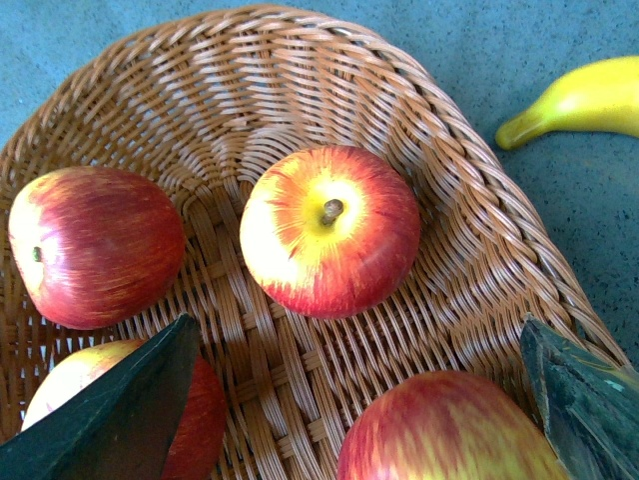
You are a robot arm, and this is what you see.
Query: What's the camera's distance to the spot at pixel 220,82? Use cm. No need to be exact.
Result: 24 centimetres
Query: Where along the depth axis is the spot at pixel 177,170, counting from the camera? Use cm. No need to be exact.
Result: 25 centimetres
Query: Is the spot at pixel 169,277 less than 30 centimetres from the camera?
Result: yes
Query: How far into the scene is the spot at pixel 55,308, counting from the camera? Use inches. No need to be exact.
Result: 6 inches
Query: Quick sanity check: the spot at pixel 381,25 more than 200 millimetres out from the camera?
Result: yes
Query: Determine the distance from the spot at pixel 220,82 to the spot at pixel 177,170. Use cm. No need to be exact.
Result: 6 centimetres
